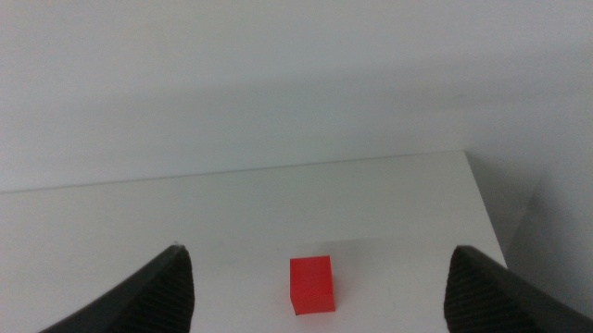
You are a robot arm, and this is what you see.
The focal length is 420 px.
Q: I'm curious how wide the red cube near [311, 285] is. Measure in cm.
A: My estimate is 4.9 cm.
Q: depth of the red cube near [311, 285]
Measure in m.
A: That's 0.495 m.
